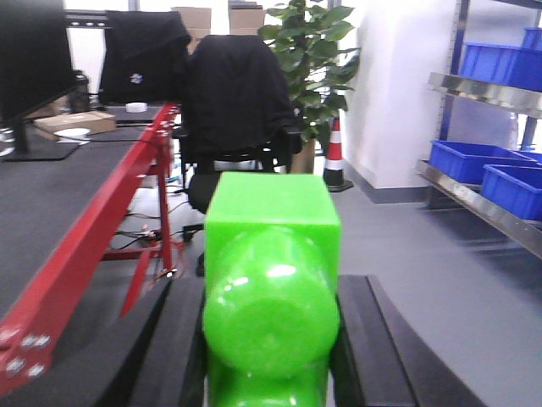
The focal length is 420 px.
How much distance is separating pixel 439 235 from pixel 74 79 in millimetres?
2061

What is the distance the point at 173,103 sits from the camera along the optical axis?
2.27 m

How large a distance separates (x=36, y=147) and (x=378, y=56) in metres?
2.12

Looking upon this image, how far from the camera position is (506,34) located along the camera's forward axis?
8.180 feet

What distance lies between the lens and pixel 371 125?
2.84 m

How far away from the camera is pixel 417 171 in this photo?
2705mm

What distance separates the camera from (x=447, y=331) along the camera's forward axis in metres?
1.70

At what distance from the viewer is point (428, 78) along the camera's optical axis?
2.57 meters

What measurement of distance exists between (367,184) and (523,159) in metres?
0.95

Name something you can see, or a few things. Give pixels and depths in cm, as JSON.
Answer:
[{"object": "conveyor", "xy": [52, 203], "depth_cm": 98.4}, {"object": "green block", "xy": [273, 246], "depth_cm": 9.1}]

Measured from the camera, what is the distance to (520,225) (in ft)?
6.20

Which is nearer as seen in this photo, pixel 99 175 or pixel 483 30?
pixel 99 175

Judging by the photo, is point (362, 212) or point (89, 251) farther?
point (362, 212)

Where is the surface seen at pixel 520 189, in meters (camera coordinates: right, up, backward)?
(1.186, -0.020, -1.917)

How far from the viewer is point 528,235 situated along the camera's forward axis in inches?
72.62

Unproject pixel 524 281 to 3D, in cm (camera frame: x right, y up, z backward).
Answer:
(127.2, -46.1, -202.0)

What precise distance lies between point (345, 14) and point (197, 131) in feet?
4.51

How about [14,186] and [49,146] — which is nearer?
[14,186]
